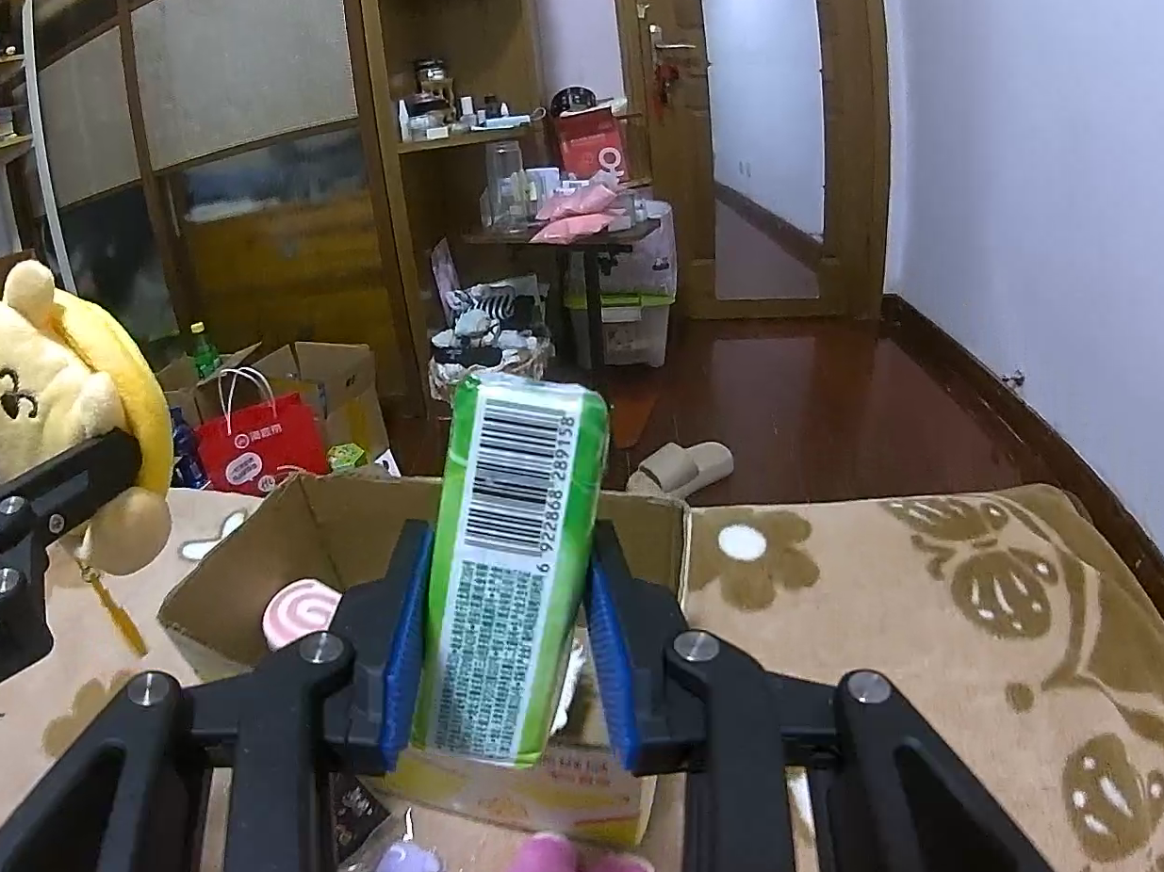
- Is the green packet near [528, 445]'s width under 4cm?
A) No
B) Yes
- B) Yes
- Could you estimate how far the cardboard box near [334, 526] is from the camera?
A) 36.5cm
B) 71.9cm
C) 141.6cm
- A) 36.5cm
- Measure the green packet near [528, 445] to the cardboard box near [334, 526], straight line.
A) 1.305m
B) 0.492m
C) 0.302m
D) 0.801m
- C) 0.302m
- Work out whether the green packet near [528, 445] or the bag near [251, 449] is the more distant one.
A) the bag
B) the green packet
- A) the bag
